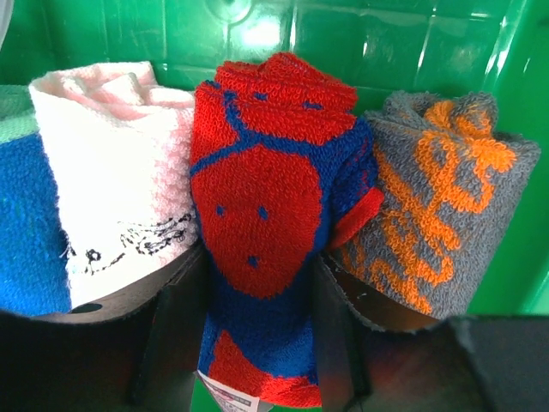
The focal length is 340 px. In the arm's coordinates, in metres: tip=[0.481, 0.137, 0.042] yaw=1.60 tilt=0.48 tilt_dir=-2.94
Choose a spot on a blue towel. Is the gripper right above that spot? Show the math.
Blue towel: at (33, 240)
Spot straight below the gripper: (259, 248)
Gap right in the picture: about -0.077 m
Gap up in the picture: about 0.017 m
Picture right, in the arm's axes = (cos(yaw), sin(yaw)) = (cos(1.60), sin(1.60)) = (-0.029, 1.000)
Picture up, in the arm's axes = (-sin(yaw), cos(yaw)) = (-1.000, -0.029)
Move = gap right * picture right + gap up * picture up = -0.077 * (-0.029, 1.000) + 0.017 * (-1.000, -0.029) = (-0.015, -0.077) m
New position = tip + move = (0.481, 0.137) + (-0.015, -0.077) = (0.466, 0.060) m
Length of the move = sqrt((-0.015)^2 + (-0.077)^2) = 0.078 m
Lined up (within 0.02 m)? 0.078 >= 0.02, so no
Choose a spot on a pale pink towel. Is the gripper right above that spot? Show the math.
Pale pink towel: at (115, 129)
Spot straight below the gripper: (259, 248)
Gap right in the picture: about -0.041 m
Gap up in the picture: about 0.056 m
Picture right, in the arm's axes = (cos(yaw), sin(yaw)) = (cos(1.60), sin(1.60)) = (-0.029, 1.000)
Picture up, in the arm's axes = (-sin(yaw), cos(yaw)) = (-1.000, -0.029)
Move = gap right * picture right + gap up * picture up = -0.041 * (-0.029, 1.000) + 0.056 * (-1.000, -0.029) = (-0.055, -0.043) m
New position = tip + move = (0.481, 0.137) + (-0.055, -0.043) = (0.426, 0.094) m
Length of the move = sqrt((-0.055)^2 + (-0.043)^2) = 0.070 m
Lined up (within 0.02 m)? 0.070 >= 0.02, so no
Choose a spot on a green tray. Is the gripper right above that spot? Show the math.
Green tray: at (450, 47)
Spot straight below the gripper: (259, 248)
Gap right in the picture: about 0.072 m
Gap up in the picture: about 0.081 m
Picture right, in the arm's axes = (cos(yaw), sin(yaw)) = (cos(1.60), sin(1.60)) = (-0.029, 1.000)
Picture up, in the arm's axes = (-sin(yaw), cos(yaw)) = (-1.000, -0.029)
Move = gap right * picture right + gap up * picture up = 0.072 * (-0.029, 1.000) + 0.081 * (-1.000, -0.029) = (-0.083, 0.070) m
New position = tip + move = (0.481, 0.137) + (-0.083, 0.070) = (0.398, 0.207) m
Length of the move = sqrt((-0.083)^2 + 0.070^2) = 0.109 m
Lined up (within 0.02 m)? 0.109 >= 0.02, so no
